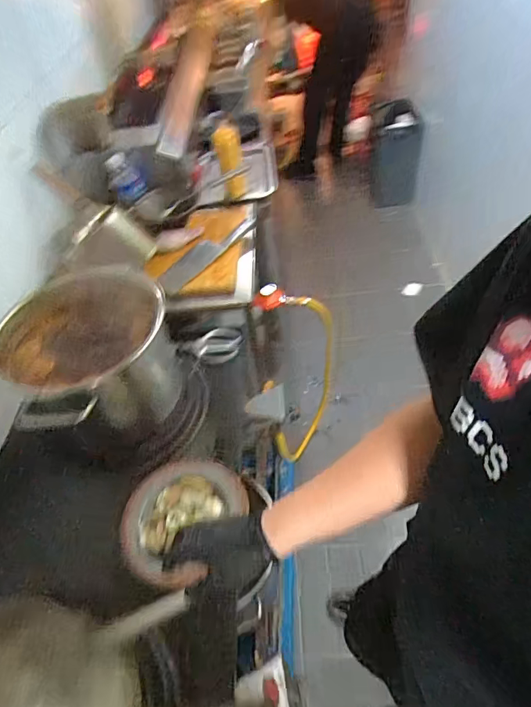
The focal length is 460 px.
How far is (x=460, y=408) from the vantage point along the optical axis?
1.079ft

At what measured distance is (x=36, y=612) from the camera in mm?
724

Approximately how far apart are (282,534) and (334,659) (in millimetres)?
966

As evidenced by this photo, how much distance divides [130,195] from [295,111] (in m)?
1.720

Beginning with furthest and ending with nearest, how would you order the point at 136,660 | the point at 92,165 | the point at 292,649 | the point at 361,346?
the point at 361,346, the point at 92,165, the point at 292,649, the point at 136,660

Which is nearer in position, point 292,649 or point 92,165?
point 292,649

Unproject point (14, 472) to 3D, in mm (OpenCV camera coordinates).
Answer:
(-435, 206, 799)

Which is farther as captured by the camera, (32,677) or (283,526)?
(32,677)

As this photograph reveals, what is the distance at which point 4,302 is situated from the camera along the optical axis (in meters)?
1.311

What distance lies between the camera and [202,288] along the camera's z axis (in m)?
1.158

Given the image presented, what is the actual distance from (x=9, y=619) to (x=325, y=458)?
1149 mm

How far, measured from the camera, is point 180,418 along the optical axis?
0.944 m

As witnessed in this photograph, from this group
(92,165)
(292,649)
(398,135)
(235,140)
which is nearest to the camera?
(292,649)

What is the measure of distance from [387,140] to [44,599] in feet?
7.442

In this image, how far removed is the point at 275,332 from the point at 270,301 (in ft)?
1.215

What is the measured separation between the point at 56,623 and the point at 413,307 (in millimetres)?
1798

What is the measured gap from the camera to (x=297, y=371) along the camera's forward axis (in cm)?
186.3

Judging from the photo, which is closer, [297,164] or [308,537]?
[308,537]

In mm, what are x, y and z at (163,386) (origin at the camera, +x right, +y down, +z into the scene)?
(-213, 69, 962)

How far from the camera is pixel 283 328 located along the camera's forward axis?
5.670 ft

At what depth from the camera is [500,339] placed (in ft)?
0.956

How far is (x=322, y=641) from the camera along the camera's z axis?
124.8 centimetres

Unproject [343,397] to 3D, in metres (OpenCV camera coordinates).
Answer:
(0.299, 0.168, 1.761)
